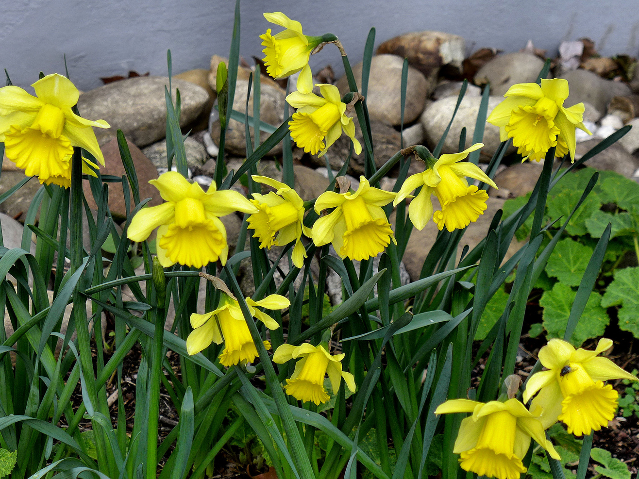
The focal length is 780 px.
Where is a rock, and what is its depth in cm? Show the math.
Position in the image: (140, 107)
Endpoints: (81, 113), (209, 98)
Apparent size = √((209 − 81)² + (113 − 98)²) = 129 px
True size ≈ 11.5 cm
Distance from the camera = focal length × true size / apparent size = 780 × 11.5 / 129 = 69.5 cm
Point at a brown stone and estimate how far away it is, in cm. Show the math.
Position in the image: (427, 50)
Endpoints: (378, 46), (464, 53)
Apparent size = √((464 − 378)² + (53 − 46)²) = 86 px
True size ≈ 9.9 cm
Distance from the camera = focal length × true size / apparent size = 780 × 9.9 / 86 = 89.8 cm
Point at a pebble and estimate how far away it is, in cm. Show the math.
Position in the image: (390, 89)
Endpoints: (353, 69), (423, 107)
Apparent size = √((423 − 353)² + (107 − 69)²) = 80 px
True size ≈ 8.5 cm
Distance from the camera = focal length × true size / apparent size = 780 × 8.5 / 80 = 82.9 cm
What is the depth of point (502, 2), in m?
0.931
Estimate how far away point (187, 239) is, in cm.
30.7
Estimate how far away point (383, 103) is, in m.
0.818
